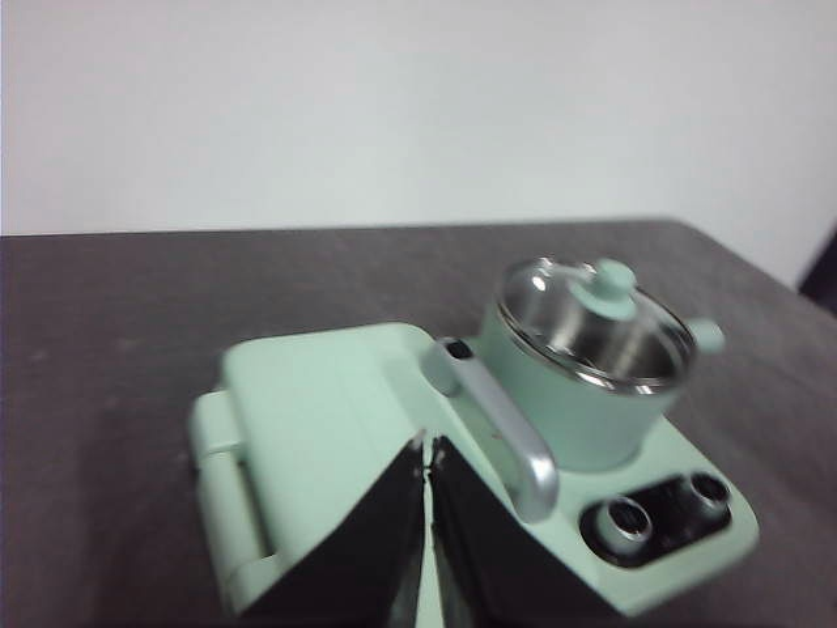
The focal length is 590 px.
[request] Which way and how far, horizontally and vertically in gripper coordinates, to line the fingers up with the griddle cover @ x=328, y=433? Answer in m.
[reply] Left by 0.064 metres and down by 0.131 metres.
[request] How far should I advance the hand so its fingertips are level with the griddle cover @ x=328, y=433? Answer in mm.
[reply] 220 millimetres.
